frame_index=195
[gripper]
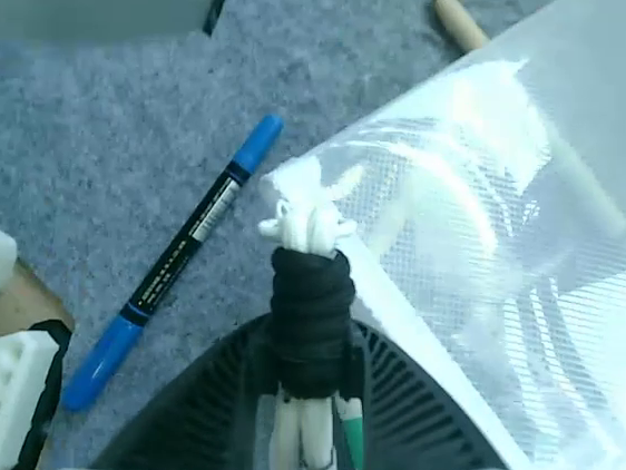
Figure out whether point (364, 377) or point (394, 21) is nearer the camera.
point (364, 377)
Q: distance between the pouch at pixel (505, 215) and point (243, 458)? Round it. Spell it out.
fifteen centimetres
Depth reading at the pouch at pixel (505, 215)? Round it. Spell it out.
twenty centimetres
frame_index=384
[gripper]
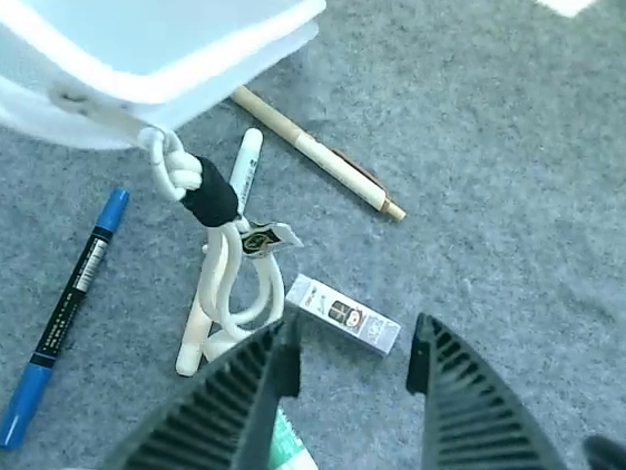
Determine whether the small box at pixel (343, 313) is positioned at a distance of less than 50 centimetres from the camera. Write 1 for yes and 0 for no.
1
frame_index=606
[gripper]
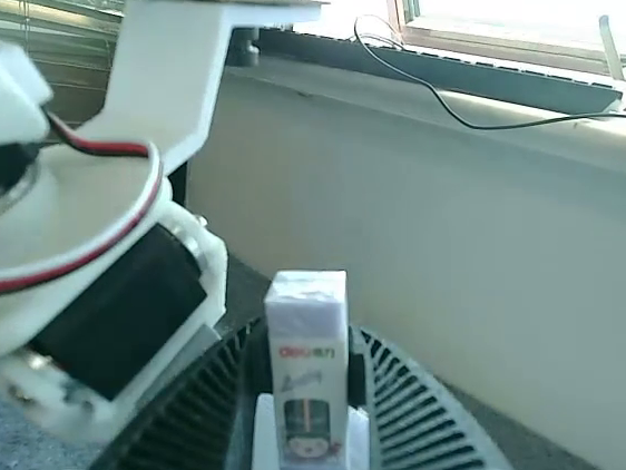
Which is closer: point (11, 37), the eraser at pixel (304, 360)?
the eraser at pixel (304, 360)
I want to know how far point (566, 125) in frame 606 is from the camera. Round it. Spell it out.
thirty-five centimetres
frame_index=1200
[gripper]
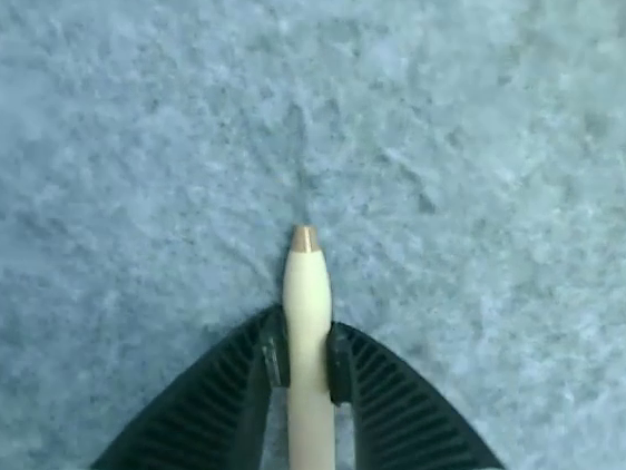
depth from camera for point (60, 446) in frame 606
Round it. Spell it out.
thirty-seven centimetres
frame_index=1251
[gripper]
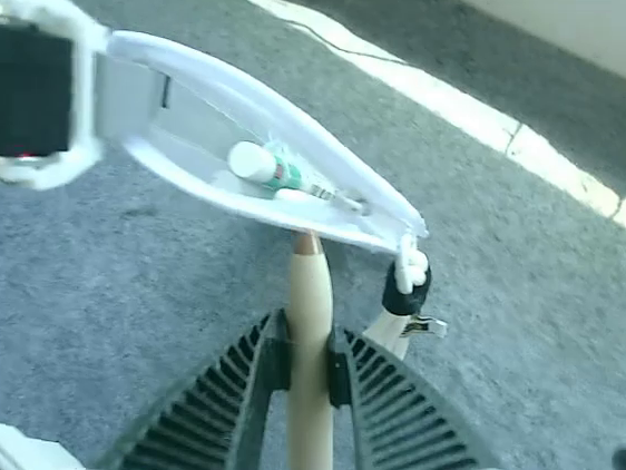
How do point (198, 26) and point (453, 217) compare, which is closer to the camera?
point (453, 217)
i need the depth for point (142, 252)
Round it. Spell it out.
thirty-nine centimetres
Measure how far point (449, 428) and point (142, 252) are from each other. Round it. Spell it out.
thirty-four centimetres
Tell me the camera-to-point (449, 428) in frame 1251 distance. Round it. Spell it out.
nine centimetres
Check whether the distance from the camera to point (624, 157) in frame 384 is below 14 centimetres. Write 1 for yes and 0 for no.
0
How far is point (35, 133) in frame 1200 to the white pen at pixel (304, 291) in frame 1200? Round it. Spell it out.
seven centimetres
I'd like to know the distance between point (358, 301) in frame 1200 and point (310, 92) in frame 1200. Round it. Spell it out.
five centimetres
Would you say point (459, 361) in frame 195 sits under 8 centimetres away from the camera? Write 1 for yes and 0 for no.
0
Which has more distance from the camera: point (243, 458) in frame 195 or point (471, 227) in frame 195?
point (471, 227) in frame 195
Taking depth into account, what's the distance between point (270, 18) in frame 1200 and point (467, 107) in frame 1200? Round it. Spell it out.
five centimetres
